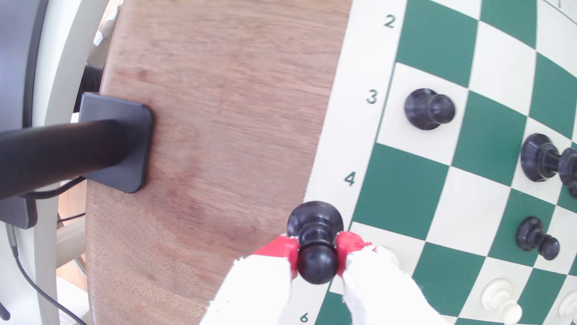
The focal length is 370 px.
camera to the spot at column 237, row 205 distance pls
Tell me briefly.
Answer: 16.9 centimetres, roughly.
Checking: how far is the spot at column 151, row 213 from my camera right now? Tell me briefly.
Answer: 17.4 centimetres.
is the camera less than 40 centimetres away from the spot at column 38, row 268
Answer: Yes.
Tell me how far into the scene the spot at column 117, row 268 sits, measured from the camera. Tell me briefly.
Answer: I'd say 18.1 centimetres.
